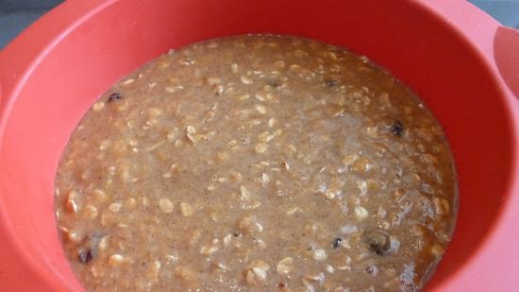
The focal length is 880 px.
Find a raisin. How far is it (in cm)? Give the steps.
Position in the image: (89, 248)
Endpoints: (81, 262), (97, 232)
Apparent size = sqrt((97 - 81)**2 + (262 - 232)**2) = 34 px
Real size ~ 1.4 cm
Distance = focal length * real size / apparent size = 880 * 1.4 / 34 = 36.2 cm
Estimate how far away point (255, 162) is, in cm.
39.0
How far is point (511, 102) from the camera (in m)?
0.366
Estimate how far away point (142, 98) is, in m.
0.423
